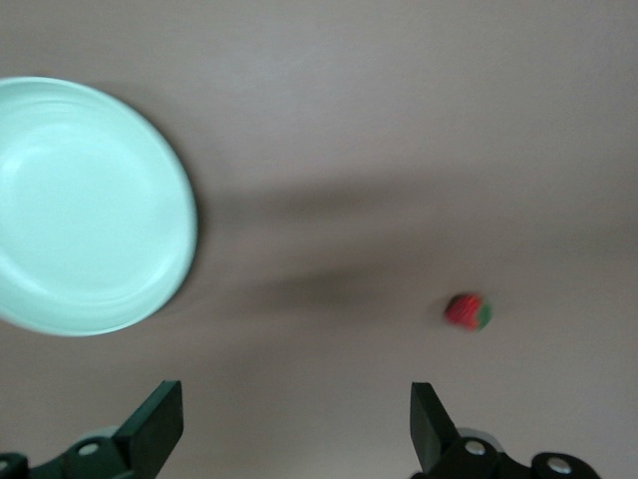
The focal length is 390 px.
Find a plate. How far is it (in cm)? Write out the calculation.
Position in the image: (98, 224)
Endpoints: (98, 91), (98, 333)
Apparent size = 333 - 91 = 242 px
True size ≈ 19.1 cm
Depth = focal length * true size / apparent size = 390 * 19.1 / 242 = 30.8 cm
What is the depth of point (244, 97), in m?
0.298
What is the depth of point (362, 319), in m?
0.351
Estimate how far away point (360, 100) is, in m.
0.301
